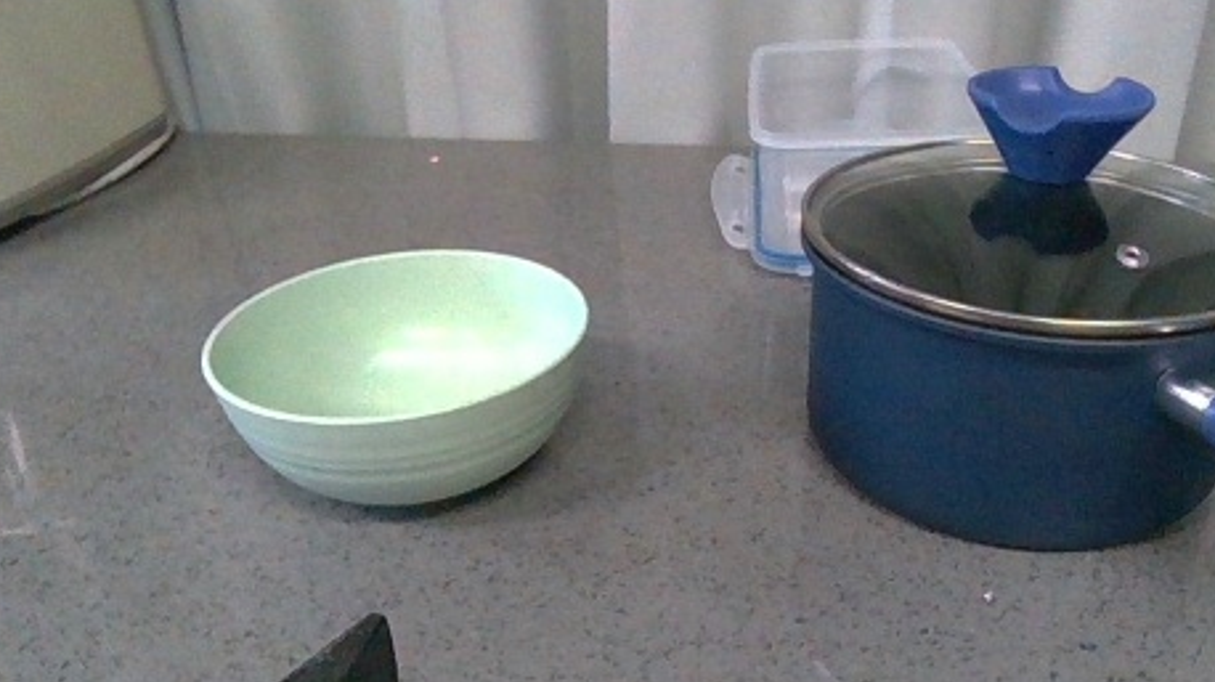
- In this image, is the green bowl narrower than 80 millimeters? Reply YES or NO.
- NO
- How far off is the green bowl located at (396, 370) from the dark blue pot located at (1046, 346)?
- 262 millimeters
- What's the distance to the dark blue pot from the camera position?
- 312 millimeters
